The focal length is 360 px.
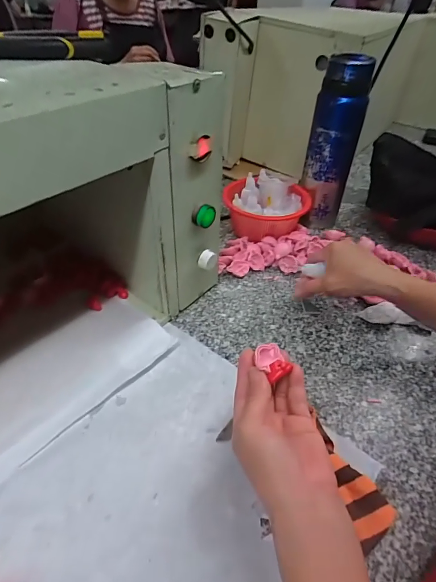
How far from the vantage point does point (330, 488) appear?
251 mm

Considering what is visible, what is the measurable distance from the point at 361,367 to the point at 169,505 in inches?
10.81

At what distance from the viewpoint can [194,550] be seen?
303 mm

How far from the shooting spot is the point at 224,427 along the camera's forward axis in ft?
1.268

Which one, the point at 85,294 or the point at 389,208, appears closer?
the point at 85,294

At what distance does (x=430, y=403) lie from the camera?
42.0 cm

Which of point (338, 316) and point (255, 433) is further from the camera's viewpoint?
point (338, 316)

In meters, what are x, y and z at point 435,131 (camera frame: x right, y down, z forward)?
(0.661, -0.484, 1.107)

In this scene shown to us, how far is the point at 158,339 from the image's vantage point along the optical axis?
45.9 centimetres

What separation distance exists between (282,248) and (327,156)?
173 mm

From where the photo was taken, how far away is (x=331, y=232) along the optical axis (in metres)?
0.645

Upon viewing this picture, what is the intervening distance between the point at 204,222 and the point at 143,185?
0.082m

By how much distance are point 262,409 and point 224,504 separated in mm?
113

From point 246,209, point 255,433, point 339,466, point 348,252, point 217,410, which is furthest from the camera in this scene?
point 246,209

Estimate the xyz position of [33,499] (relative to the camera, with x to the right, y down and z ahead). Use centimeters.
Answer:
(-16.4, 18.6, 32.5)

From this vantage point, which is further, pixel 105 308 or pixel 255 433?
pixel 105 308

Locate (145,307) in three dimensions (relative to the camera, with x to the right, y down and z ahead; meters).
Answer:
(-0.101, 0.023, 0.504)

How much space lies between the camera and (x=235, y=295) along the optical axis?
54.7 centimetres

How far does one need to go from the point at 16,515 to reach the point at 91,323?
21.4 centimetres

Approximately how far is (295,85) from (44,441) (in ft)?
2.471

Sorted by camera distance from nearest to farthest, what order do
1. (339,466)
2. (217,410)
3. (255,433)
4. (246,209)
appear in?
(255,433)
(339,466)
(217,410)
(246,209)

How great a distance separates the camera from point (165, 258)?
42.9 cm

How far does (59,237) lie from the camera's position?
0.553 m
